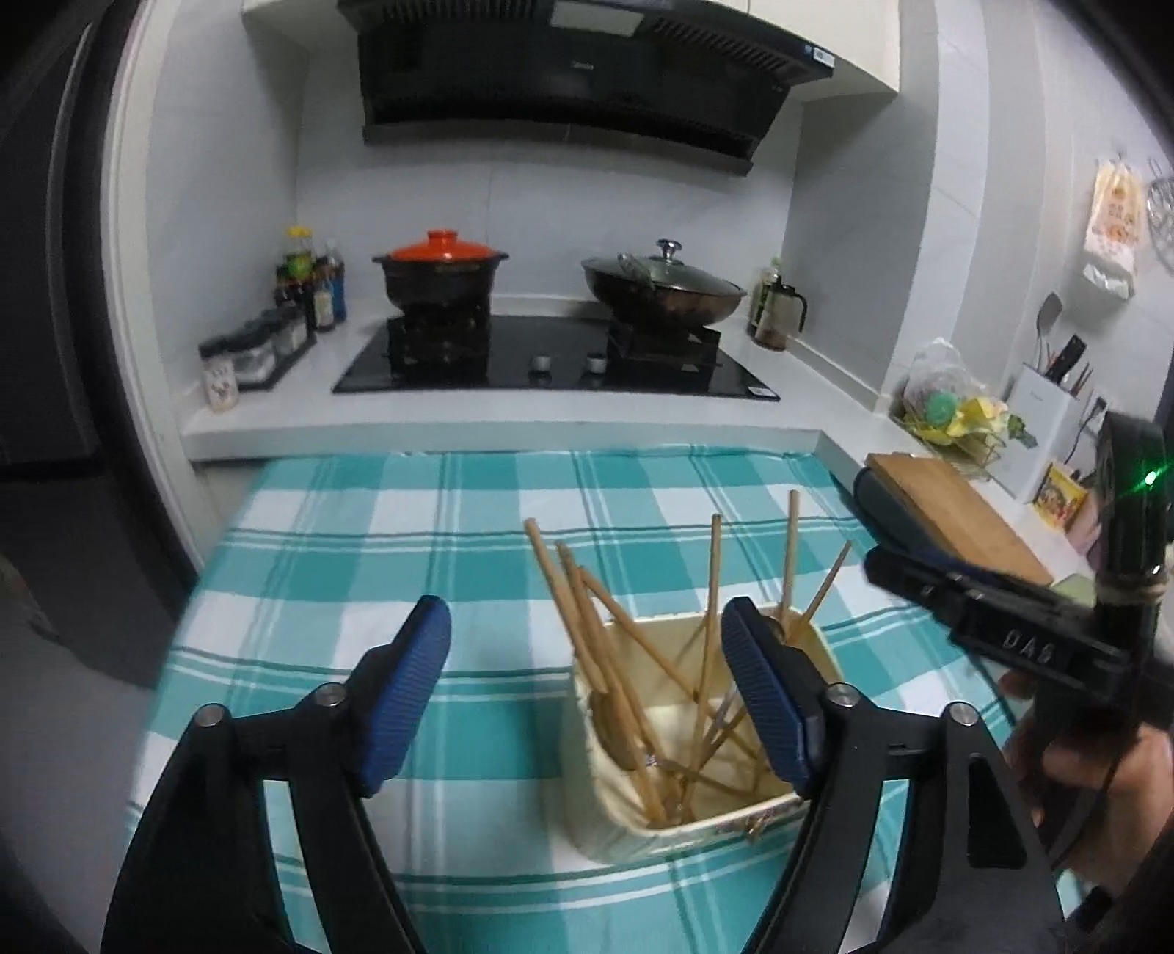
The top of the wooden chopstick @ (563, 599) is 17 centimeters above the work surface.
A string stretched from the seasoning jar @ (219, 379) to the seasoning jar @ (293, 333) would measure 24 centimeters.
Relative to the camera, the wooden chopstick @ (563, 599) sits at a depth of 23 centimeters.
